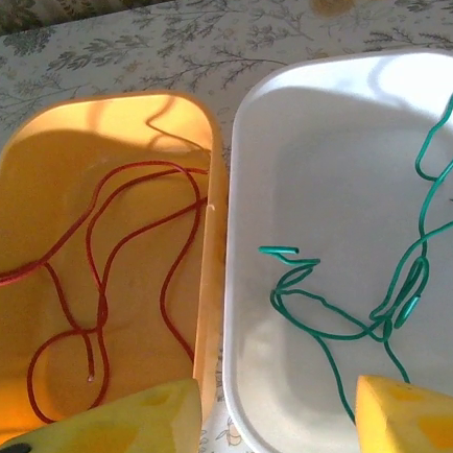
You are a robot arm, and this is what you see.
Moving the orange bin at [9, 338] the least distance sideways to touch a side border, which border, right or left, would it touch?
left

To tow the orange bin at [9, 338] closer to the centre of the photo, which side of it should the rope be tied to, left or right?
right

